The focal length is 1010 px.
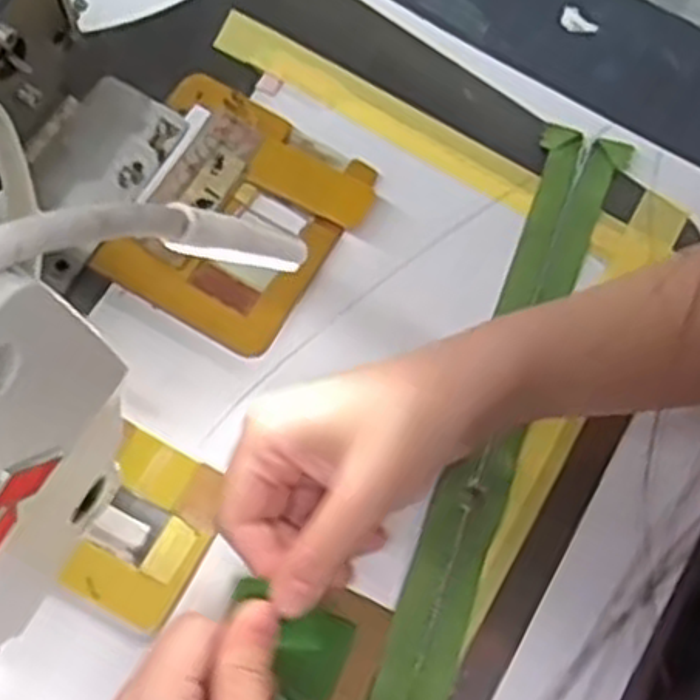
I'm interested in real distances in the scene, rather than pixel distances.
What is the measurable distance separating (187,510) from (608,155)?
26.7cm

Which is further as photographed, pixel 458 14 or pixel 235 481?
pixel 458 14

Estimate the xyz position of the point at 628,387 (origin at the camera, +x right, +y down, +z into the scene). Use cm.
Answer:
(11.1, 1.5, 40.3)

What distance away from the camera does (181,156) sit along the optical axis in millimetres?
490

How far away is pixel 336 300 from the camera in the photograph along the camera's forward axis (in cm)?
48.1

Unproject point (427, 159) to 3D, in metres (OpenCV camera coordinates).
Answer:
(0.039, -0.095, 0.504)

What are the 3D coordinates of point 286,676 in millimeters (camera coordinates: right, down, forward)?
(-26, 133, 421)

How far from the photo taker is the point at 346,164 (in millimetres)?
497

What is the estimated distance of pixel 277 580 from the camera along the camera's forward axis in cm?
37.4

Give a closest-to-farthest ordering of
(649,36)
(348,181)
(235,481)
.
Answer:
(235,481) < (348,181) < (649,36)

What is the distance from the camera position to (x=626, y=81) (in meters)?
0.527

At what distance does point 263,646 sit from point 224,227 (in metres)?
0.157

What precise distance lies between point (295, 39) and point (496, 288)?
0.168 meters

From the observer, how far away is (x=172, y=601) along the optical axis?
42.8 centimetres

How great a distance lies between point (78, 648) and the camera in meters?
0.423

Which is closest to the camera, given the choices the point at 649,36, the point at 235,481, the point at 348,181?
the point at 235,481

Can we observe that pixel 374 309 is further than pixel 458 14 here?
No

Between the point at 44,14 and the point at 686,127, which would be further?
the point at 686,127

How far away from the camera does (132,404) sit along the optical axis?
45.5 cm

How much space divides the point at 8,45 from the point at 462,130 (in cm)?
22.0

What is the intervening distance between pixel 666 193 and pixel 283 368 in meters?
0.212

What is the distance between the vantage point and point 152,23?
51.8 cm

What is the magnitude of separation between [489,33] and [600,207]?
114 mm
